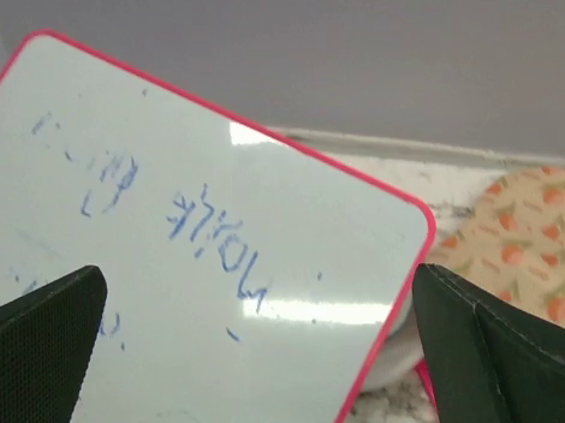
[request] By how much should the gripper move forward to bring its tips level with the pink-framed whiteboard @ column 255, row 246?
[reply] 159 mm.
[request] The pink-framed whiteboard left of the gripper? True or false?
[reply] True.
